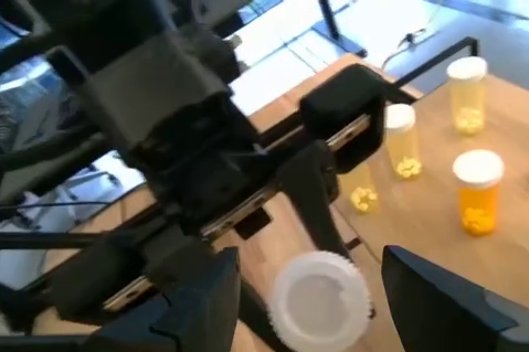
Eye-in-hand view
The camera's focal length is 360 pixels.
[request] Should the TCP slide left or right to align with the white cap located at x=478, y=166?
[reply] Right.
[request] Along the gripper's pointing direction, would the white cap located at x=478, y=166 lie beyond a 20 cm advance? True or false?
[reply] False.
